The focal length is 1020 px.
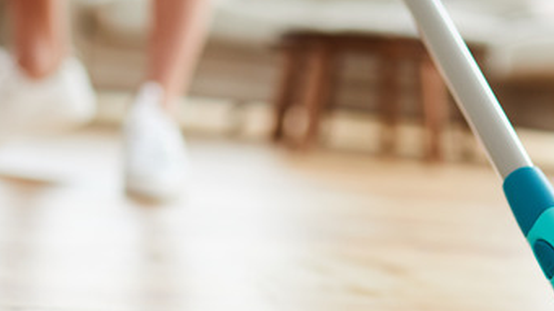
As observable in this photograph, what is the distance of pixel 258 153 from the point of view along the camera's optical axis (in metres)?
2.43

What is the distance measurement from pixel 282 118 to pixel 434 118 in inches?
20.4

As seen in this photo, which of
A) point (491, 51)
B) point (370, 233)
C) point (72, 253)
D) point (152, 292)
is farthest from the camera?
point (491, 51)

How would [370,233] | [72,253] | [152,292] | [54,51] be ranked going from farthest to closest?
[54,51], [370,233], [72,253], [152,292]

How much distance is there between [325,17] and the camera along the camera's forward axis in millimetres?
3439

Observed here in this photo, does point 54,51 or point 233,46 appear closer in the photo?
point 54,51

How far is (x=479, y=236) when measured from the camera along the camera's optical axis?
1229 millimetres

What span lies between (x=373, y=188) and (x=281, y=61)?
1650mm

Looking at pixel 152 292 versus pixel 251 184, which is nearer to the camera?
pixel 152 292

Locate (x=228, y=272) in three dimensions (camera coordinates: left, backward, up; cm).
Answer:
(4, -82, -9)

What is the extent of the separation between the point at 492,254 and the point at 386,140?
6.66ft

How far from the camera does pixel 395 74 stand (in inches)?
115

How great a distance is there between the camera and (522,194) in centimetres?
55

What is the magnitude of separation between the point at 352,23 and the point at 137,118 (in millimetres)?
1988

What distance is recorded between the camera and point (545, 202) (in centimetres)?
54

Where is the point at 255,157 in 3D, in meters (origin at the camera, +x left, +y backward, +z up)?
(0.05, -2.31, 0.00)

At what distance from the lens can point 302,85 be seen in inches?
141

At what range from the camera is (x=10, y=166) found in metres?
1.54

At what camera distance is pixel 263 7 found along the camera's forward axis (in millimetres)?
3382

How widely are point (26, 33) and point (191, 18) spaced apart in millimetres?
260

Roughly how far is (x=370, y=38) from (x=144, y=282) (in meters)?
1.98

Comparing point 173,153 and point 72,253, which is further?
point 173,153

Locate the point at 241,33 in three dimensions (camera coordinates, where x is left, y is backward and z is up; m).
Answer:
(0.11, -3.22, 0.38)
